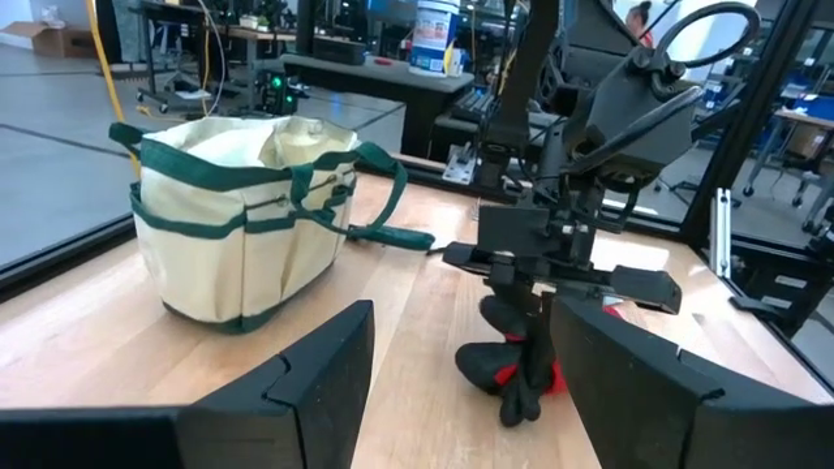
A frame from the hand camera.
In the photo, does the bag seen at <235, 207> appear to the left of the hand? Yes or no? Yes
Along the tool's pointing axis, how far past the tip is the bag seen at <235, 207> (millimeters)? 183 mm.
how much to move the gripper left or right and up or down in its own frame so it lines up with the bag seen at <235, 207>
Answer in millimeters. Left 139 mm, down 24 mm.
